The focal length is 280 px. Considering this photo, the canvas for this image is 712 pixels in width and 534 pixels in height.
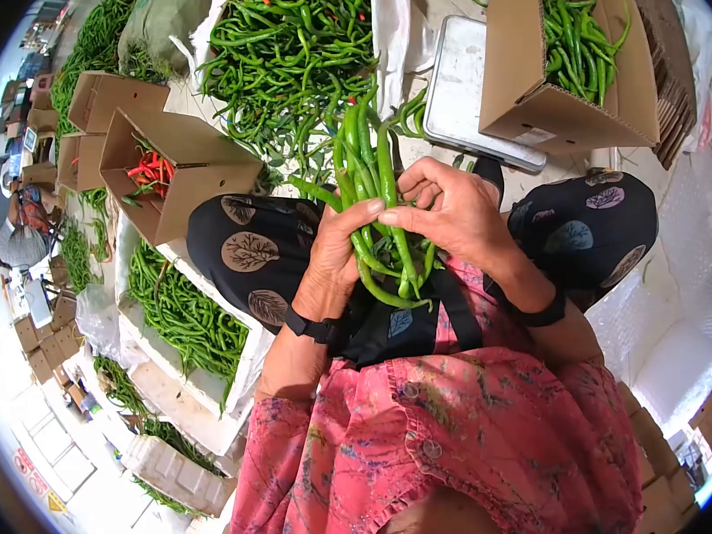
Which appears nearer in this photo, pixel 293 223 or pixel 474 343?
pixel 474 343

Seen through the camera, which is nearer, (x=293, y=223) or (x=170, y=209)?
(x=293, y=223)

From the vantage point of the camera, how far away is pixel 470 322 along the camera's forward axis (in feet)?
1.012

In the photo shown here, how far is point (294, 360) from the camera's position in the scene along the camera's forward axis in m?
0.324

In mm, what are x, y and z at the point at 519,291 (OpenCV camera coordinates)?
(148, 25, 217)

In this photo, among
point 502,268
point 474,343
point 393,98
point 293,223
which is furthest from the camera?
point 393,98

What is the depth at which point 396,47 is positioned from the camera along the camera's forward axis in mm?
454

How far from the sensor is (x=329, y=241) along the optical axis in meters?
0.279

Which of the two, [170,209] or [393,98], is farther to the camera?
[393,98]

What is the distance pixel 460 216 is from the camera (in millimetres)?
217

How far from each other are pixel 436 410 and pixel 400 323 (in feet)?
0.486

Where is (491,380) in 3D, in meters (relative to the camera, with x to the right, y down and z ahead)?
(0.123, 0.107, 0.214)

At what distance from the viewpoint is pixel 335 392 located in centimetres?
27.9

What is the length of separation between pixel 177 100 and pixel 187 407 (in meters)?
1.297

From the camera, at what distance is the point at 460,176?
215 mm

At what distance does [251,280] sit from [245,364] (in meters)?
0.389

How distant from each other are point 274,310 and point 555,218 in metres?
0.398

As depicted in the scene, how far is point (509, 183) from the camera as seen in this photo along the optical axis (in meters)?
0.572

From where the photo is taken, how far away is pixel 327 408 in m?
0.246

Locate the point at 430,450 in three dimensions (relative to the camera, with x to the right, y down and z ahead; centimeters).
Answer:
(4.9, 12.8, 15.3)

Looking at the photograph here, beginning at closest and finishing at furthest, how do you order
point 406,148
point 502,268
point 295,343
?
point 502,268 → point 295,343 → point 406,148

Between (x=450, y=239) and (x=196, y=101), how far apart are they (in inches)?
37.19

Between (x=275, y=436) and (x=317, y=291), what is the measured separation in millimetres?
173
